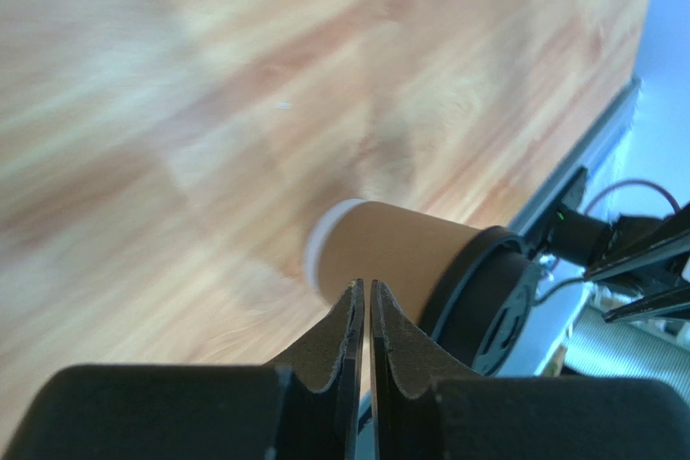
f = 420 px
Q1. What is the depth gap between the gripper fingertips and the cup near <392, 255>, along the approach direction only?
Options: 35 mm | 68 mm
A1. 35 mm

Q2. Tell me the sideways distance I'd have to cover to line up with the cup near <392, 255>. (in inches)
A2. Right 0.4 in.

